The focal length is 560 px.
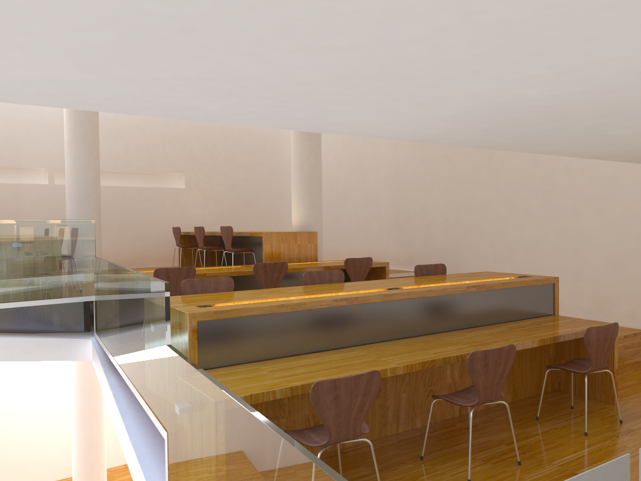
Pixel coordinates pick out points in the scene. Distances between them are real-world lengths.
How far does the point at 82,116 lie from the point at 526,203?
566 cm

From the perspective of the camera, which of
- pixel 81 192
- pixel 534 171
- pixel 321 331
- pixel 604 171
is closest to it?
pixel 321 331

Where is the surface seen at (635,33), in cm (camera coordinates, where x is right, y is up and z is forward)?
(31, 21, 55)

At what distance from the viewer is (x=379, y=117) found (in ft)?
3.16

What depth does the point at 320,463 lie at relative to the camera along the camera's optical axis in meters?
1.40

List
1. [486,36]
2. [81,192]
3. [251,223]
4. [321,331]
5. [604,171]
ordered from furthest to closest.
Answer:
[251,223]
[81,192]
[604,171]
[321,331]
[486,36]

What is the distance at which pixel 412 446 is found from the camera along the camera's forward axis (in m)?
3.41

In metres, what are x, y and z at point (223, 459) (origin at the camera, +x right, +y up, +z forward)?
(-0.36, -0.81, 2.04)

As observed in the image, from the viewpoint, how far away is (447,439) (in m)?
3.51

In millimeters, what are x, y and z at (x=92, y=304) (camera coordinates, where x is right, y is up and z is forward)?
(-2933, -817, 7136)

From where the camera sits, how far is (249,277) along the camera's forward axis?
6.51m

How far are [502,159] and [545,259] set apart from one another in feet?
4.40

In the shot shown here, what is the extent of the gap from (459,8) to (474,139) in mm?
774

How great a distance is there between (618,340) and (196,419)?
4.29m

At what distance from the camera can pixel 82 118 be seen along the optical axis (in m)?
7.17

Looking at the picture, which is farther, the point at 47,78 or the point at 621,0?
the point at 47,78

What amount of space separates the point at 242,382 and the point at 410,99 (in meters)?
2.14

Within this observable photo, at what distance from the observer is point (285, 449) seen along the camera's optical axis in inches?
61.1

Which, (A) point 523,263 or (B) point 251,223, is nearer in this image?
(A) point 523,263

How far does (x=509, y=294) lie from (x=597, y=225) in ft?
7.05

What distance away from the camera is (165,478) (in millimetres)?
3126

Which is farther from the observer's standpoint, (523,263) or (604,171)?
(523,263)

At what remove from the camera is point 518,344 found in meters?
3.54
